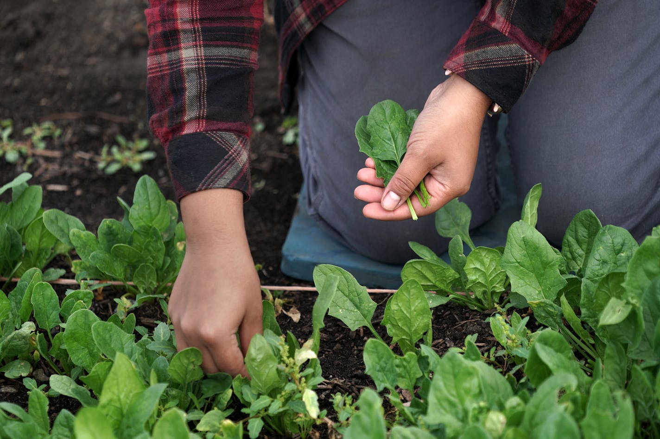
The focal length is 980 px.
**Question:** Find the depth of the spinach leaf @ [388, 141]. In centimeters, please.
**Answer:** Depth: 100.6 centimeters.

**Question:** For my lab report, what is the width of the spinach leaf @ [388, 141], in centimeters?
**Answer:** It measures about 5.2 centimeters.

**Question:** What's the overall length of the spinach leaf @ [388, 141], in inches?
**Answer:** Roughly 4.9 inches.

